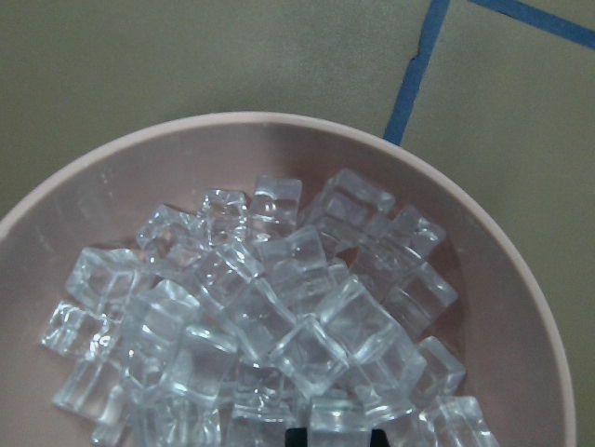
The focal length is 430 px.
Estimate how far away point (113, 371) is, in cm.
17.8
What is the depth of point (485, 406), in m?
0.17
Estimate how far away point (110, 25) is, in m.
0.23
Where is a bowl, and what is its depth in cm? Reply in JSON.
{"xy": [498, 330], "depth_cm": 15.9}
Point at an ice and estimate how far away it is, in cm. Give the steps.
Location: (275, 199)
Edges: (269, 238), (278, 178)
Span in pixels = √((278 - 269)² + (238 - 178)²) = 61 px
Real span ≈ 2.6 cm
Distance = focal length × real span / span in pixels = 430 × 2.6 / 61 = 18.3 cm
